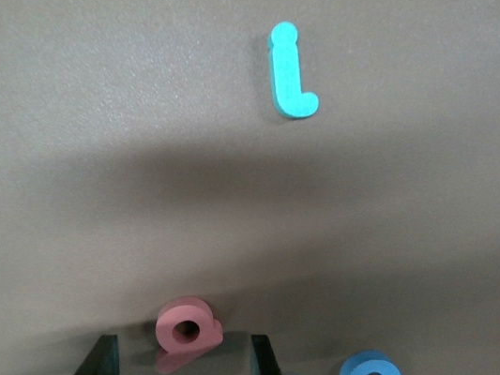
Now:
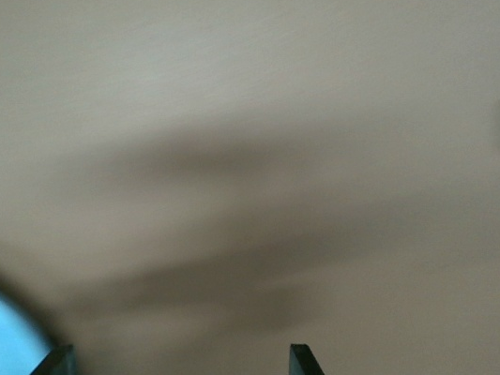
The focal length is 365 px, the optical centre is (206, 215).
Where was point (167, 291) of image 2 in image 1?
out of view
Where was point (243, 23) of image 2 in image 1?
out of view
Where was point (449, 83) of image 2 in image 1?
[170, 22]
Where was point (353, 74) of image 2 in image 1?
[16, 2]
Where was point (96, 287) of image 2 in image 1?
out of view
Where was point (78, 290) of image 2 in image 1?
out of view
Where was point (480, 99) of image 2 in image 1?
[221, 50]
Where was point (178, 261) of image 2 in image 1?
out of view
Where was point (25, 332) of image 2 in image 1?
out of view
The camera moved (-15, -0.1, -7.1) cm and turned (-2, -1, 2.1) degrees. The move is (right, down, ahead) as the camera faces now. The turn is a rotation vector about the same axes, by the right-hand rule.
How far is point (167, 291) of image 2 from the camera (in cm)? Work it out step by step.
Match in image 1: out of view, so can't triangulate
Depth by eye ≈ 23.1 cm
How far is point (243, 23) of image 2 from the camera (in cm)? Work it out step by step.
Match in image 1: out of view, so can't triangulate
Depth by eye ≈ 19.1 cm
